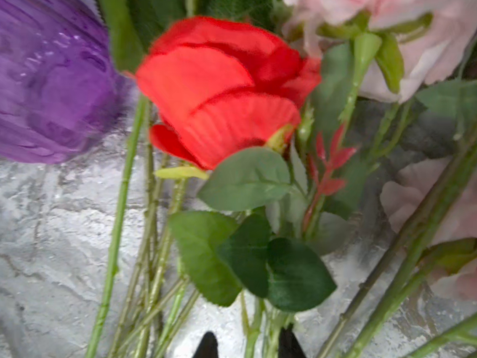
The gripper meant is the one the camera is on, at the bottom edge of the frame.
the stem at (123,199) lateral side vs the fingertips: left
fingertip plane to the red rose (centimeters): 4.2
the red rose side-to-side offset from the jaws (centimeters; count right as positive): -0.6
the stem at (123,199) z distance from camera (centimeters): 19.8
